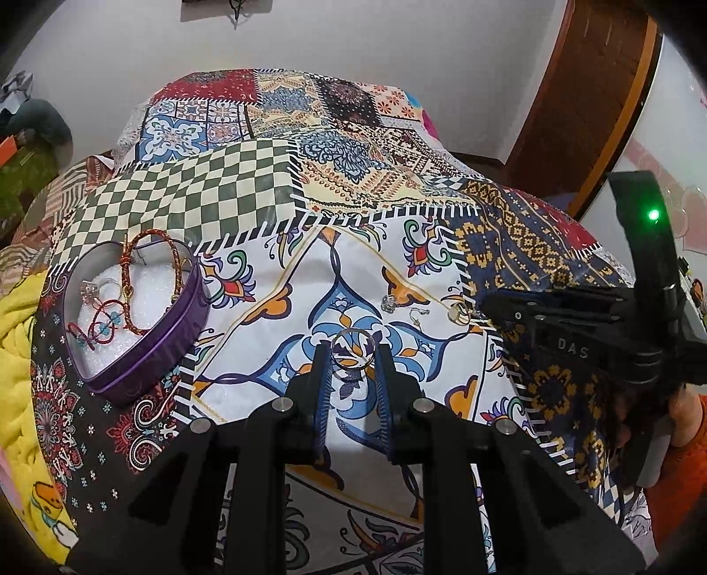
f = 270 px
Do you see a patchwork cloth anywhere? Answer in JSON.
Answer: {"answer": true}
